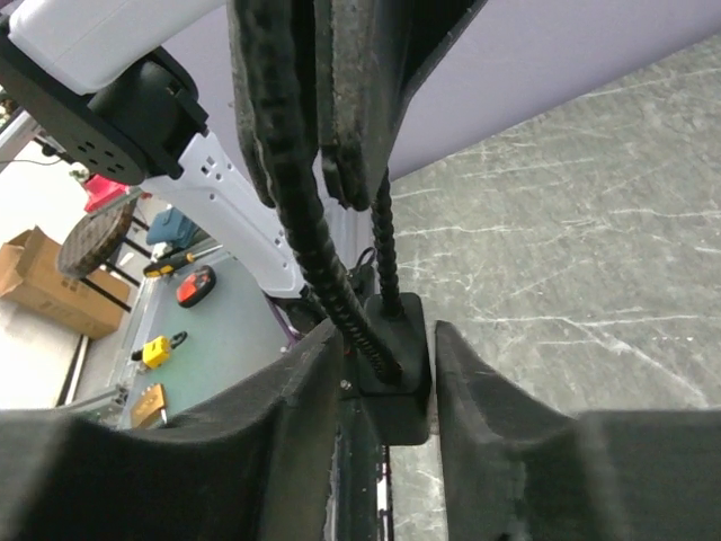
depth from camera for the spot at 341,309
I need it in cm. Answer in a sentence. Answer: The spot at 341,309 is at a depth of 9.2cm.
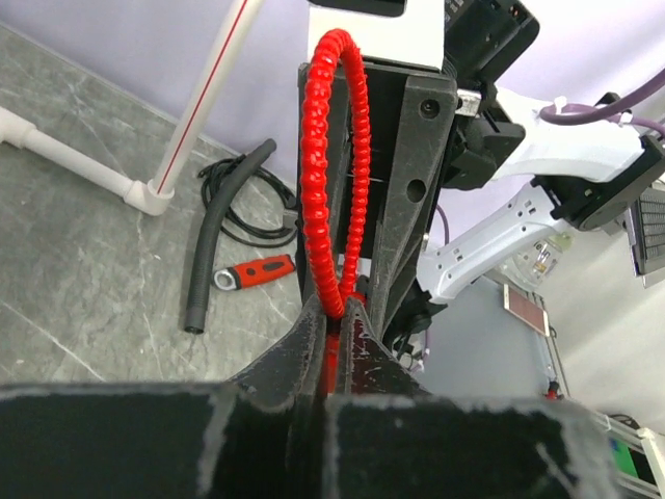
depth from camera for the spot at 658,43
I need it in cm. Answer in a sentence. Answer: The spot at 658,43 is at a depth of 65.5cm.
